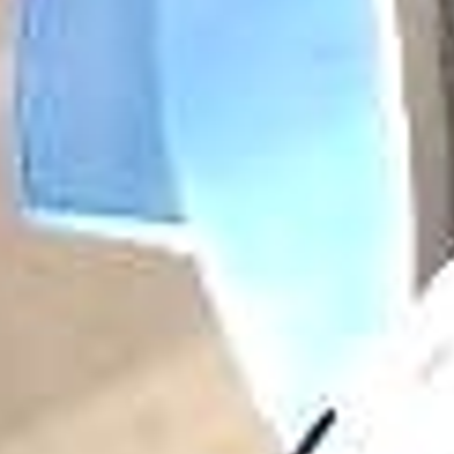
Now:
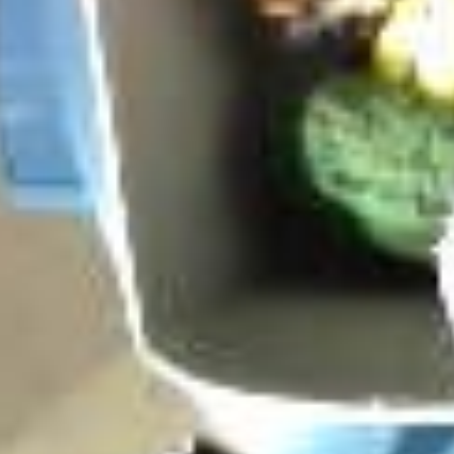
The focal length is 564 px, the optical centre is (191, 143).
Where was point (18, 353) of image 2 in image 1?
out of view
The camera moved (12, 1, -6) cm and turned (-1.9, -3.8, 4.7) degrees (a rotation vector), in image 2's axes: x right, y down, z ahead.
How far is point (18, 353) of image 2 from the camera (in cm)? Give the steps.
Match in image 1: out of view, so can't triangulate
Estimated depth ≈ 173.7 cm
